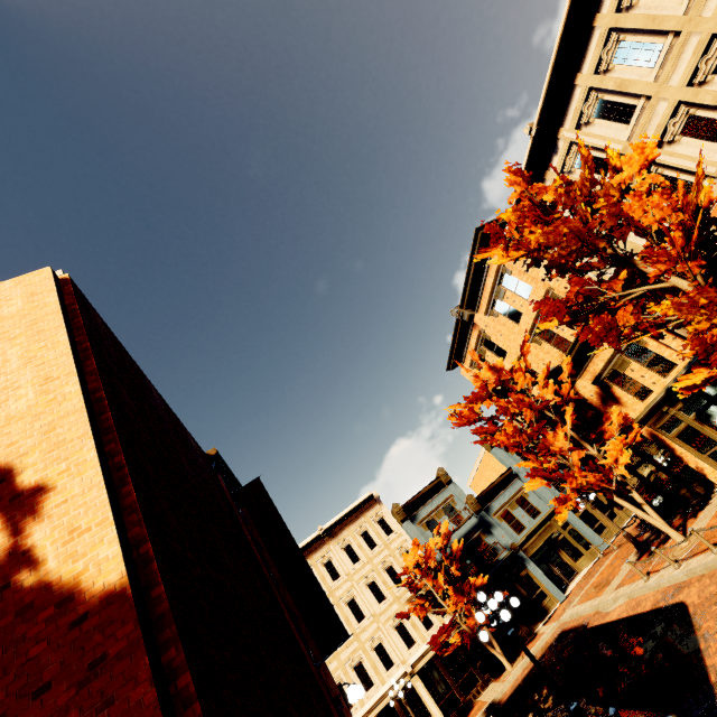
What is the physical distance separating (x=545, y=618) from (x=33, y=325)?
98.6 feet

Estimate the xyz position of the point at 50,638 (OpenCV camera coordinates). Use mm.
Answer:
(-2377, 2161, 2771)

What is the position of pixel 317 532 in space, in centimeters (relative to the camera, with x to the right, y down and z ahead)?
(-313, 1335, 2747)

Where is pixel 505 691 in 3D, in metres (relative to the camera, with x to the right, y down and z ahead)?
(7.61, 17.21, 18.52)

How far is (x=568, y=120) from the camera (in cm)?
1425

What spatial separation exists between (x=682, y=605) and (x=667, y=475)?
8.82 m

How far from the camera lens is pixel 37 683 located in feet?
8.51

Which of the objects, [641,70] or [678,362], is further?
[678,362]

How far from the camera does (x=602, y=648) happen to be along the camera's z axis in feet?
42.8

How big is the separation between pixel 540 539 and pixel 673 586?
15.4 m

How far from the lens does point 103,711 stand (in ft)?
8.13

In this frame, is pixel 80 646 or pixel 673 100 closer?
pixel 80 646

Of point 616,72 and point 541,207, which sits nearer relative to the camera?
point 541,207

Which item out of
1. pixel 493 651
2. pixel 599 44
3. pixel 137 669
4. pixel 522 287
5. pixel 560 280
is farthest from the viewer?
pixel 493 651

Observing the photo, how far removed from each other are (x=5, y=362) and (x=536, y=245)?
37.3 ft

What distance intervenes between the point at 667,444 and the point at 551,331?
723 cm

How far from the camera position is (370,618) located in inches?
950

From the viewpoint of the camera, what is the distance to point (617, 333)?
9031mm

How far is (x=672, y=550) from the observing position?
1445cm

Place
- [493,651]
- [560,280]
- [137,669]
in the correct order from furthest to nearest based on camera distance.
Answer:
[493,651]
[560,280]
[137,669]

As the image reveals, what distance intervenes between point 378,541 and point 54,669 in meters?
27.6

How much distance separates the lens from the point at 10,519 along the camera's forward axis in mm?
3412

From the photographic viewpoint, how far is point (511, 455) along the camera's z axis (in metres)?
31.0
